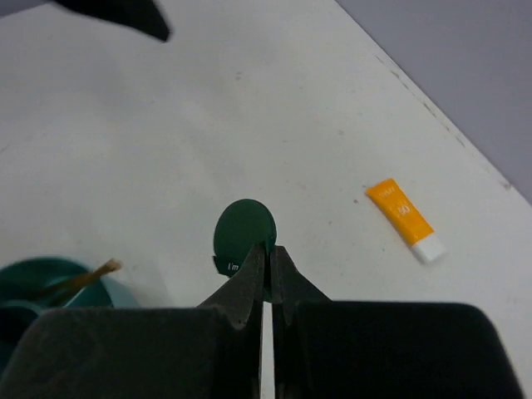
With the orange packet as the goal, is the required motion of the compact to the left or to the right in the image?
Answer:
Right.
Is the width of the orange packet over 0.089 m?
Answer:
No.
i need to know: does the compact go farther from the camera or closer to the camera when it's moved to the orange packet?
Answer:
Farther.
